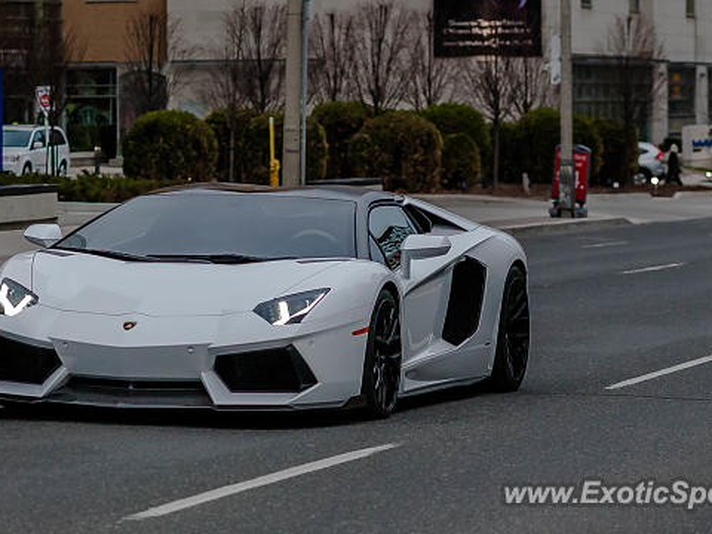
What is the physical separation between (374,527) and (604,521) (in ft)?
3.14

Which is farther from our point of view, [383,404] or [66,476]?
[383,404]

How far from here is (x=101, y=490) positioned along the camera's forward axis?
304 inches

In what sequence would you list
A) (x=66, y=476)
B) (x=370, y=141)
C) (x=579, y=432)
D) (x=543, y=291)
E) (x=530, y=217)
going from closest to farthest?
(x=66, y=476) < (x=579, y=432) < (x=543, y=291) < (x=530, y=217) < (x=370, y=141)

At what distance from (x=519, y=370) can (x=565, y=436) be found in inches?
87.9

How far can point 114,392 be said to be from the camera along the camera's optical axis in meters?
9.35

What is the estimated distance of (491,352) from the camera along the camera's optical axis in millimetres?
11574

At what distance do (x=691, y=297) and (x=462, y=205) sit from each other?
26.0 metres

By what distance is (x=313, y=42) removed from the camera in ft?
242

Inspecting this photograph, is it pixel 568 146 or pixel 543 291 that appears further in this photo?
pixel 568 146

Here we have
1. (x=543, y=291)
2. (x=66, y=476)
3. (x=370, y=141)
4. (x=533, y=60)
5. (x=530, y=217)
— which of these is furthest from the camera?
(x=533, y=60)

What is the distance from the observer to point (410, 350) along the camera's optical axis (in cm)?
1057

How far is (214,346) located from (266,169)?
3942cm

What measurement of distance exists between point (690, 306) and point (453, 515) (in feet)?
40.3

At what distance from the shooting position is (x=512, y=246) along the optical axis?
39.5ft

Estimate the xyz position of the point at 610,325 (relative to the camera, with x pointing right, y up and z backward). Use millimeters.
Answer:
(2331, -537, -16965)

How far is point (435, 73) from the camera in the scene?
72.3m

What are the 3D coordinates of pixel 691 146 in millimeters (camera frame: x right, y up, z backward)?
(14340, 5160, -78968)

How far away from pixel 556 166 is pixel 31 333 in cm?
3296

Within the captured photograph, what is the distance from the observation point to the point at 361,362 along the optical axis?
9680 mm

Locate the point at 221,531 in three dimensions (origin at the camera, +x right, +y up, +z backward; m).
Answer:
(-0.50, -0.99, -6.92)

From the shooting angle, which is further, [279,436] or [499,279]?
[499,279]

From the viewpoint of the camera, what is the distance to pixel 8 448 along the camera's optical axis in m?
8.82
